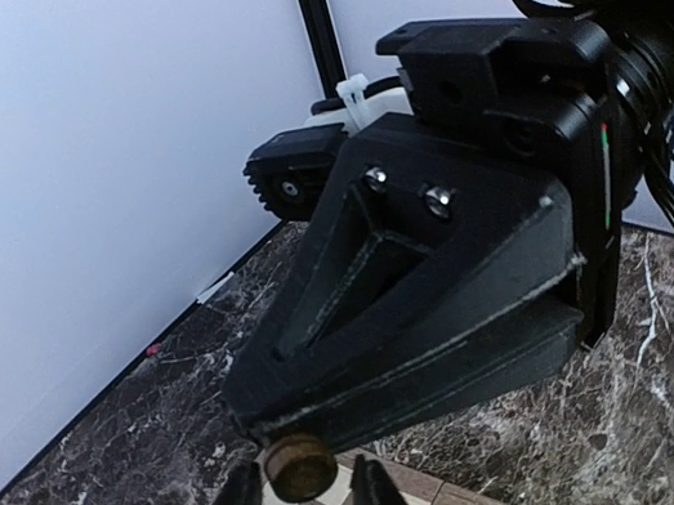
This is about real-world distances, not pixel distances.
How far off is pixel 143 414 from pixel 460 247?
0.439m

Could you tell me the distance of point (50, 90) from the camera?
35.4 cm

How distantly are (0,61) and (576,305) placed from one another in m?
0.466

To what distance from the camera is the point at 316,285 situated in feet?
0.342

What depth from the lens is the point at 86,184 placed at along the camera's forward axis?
41.3cm

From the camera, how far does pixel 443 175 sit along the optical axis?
9.4 cm

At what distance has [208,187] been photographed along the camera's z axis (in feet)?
1.794

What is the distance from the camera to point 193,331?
1.643 ft

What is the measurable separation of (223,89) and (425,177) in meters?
0.501

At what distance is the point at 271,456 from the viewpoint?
0.081m

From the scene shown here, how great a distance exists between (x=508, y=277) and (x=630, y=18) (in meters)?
0.117

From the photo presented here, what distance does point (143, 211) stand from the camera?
0.479 m

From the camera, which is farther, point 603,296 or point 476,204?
point 603,296

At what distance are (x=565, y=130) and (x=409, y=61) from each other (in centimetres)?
4.4

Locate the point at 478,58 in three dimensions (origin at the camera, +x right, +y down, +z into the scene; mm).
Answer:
(30, -39, 82)

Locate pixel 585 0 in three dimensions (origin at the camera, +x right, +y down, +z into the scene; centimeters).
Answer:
(8.5, -8.3, 11.6)

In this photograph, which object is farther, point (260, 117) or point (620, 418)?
point (260, 117)

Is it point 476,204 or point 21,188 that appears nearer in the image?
point 476,204

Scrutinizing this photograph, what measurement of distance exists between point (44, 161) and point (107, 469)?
31.9 centimetres

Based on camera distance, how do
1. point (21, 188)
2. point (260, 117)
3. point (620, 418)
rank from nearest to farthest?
point (620, 418), point (21, 188), point (260, 117)

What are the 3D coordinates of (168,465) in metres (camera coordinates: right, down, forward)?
(-0.156, 0.203, 0.364)

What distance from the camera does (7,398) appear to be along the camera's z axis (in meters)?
0.369

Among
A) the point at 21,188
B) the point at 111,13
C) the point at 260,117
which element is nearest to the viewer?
the point at 21,188
